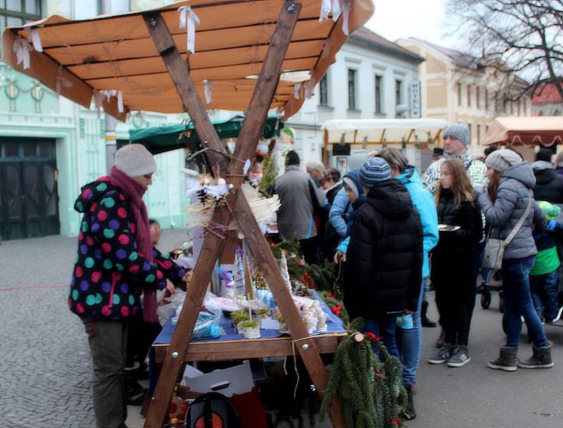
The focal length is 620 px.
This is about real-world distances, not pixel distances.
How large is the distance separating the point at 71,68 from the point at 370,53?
1123 inches

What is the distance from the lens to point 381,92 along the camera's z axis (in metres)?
33.2

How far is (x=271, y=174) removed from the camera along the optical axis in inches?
385

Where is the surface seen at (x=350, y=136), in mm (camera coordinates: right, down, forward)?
(1468, -1663, 13164)

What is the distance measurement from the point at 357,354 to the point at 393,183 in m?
1.28

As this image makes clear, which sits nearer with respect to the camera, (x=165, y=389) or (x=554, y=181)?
(x=165, y=389)

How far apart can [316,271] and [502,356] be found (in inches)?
67.6

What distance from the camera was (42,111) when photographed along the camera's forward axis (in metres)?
15.8

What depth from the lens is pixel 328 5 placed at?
118 inches

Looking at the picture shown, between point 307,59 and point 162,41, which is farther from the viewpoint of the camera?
point 307,59

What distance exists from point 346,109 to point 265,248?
2702 cm

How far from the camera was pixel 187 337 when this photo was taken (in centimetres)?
318

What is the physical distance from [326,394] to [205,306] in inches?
40.2

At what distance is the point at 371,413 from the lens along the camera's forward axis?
10.3ft

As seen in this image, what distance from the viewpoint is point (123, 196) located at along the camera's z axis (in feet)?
11.6

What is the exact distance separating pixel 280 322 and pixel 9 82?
44.9 ft

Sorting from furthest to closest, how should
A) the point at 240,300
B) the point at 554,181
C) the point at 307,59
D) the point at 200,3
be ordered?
the point at 554,181, the point at 307,59, the point at 240,300, the point at 200,3

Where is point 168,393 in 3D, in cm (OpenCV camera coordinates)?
(-59, 94, 321)

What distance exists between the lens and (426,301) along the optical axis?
20.8ft

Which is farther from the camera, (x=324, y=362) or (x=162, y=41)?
(x=324, y=362)

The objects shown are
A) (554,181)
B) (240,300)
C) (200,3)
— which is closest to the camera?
(200,3)

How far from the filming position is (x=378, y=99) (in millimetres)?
33125

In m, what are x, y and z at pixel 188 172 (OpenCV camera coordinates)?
(-0.65, -0.29, 4.35)
